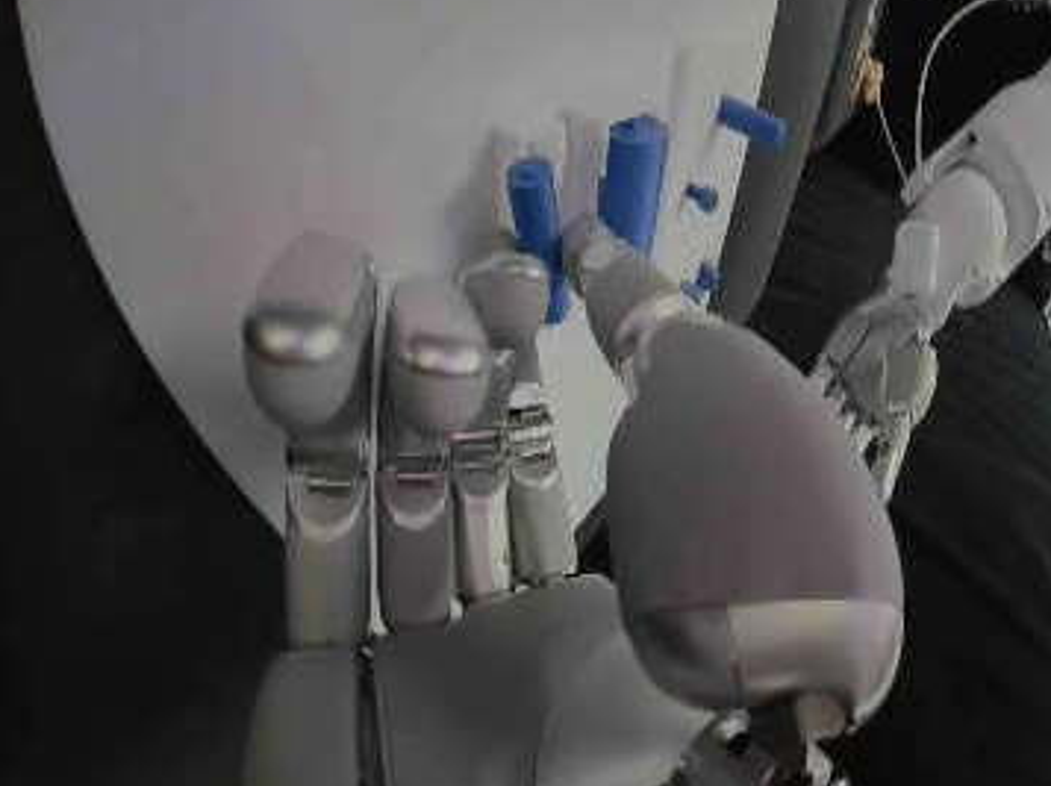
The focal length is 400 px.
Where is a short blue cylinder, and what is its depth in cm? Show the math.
Position in the image: (631, 183)
Endpoints: (606, 177), (661, 186)
Apparent size = sqrt((661 - 606)^2 + (186 - 177)^2) = 56 px
Actual size ≈ 2.1 cm
Depth = focal length * actual size / apparent size = 400 * 2.1 / 56 = 15.0 cm
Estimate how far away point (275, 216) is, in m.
0.077
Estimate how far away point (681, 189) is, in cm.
22.7
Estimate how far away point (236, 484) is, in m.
0.092
